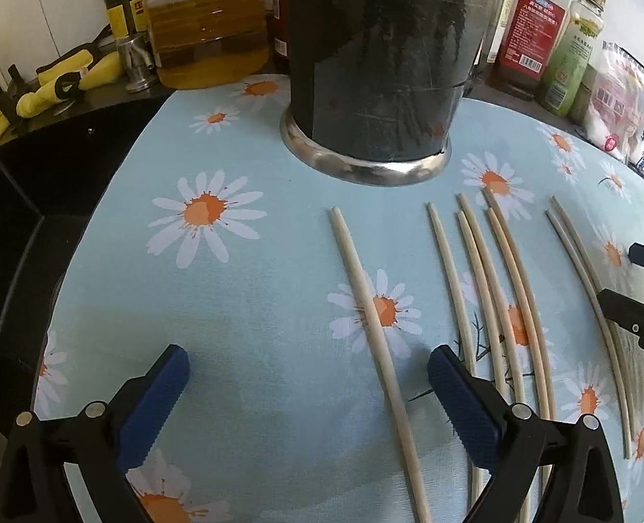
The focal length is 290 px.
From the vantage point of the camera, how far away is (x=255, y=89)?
0.696 ft

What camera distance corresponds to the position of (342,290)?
12.9 centimetres

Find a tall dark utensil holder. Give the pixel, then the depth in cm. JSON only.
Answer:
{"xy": [374, 66], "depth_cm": 10.7}

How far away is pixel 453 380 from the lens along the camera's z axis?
89 mm

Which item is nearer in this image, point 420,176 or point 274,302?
point 274,302

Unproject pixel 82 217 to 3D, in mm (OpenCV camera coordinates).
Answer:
(-395, -76, 366)

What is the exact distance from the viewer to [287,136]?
17.6cm

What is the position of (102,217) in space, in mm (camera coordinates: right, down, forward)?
(-133, -28, 142)

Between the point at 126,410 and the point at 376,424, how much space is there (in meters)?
0.089

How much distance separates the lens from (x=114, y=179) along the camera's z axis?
15.8 centimetres

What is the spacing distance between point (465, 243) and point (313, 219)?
8.2cm

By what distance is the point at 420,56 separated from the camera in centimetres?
9.9

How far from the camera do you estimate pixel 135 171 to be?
6.35 inches

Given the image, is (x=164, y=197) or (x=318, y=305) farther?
(x=164, y=197)

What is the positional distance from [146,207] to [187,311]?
74 mm

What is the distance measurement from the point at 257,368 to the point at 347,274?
57mm

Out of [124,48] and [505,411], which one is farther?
[124,48]

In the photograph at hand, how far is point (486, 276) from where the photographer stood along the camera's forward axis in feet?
0.450
